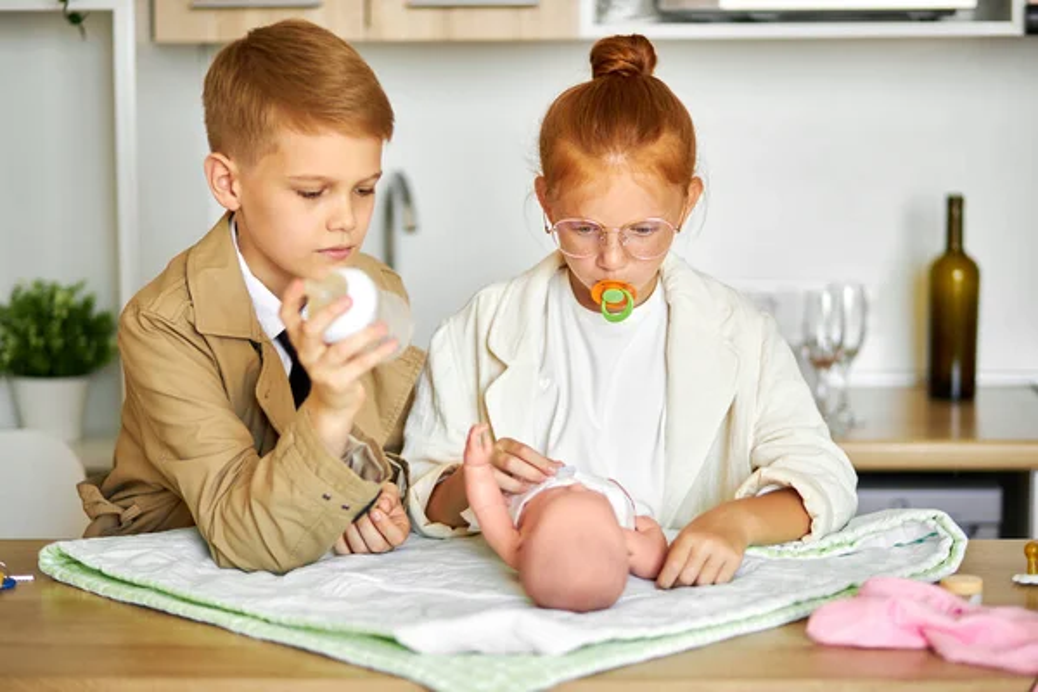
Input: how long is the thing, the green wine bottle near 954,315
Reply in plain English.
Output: I'd say 32 cm.
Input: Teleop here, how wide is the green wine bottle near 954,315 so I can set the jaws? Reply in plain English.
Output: roughly 7 cm
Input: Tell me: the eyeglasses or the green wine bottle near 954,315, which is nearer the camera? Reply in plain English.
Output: The eyeglasses is the nearer one.
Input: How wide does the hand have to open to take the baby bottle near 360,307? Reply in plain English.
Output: roughly 6 cm
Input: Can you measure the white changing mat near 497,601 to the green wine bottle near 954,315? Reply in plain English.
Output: The distance is about 169 cm.
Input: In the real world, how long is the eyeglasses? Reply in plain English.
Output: close to 13 cm
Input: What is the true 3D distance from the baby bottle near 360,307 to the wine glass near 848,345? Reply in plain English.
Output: Somewhere around 155 cm.
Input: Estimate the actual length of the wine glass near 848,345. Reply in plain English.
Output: 22 cm.
